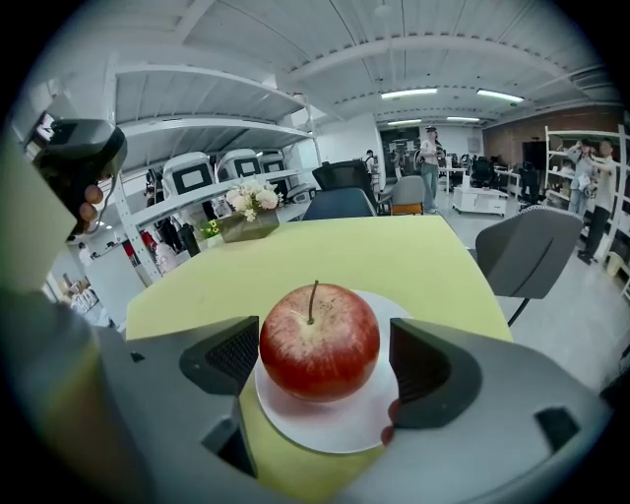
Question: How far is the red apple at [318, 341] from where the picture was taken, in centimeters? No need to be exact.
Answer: Its depth is about 6 centimeters.

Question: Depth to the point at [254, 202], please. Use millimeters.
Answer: 413 millimeters, roughly.

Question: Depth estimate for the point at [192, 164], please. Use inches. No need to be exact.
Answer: Estimated at 26 inches.

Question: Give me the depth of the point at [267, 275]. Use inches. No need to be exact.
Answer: Roughly 11 inches from the viewpoint.

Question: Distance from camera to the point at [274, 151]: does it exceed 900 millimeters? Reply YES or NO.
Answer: YES

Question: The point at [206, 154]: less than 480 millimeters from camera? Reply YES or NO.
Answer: NO

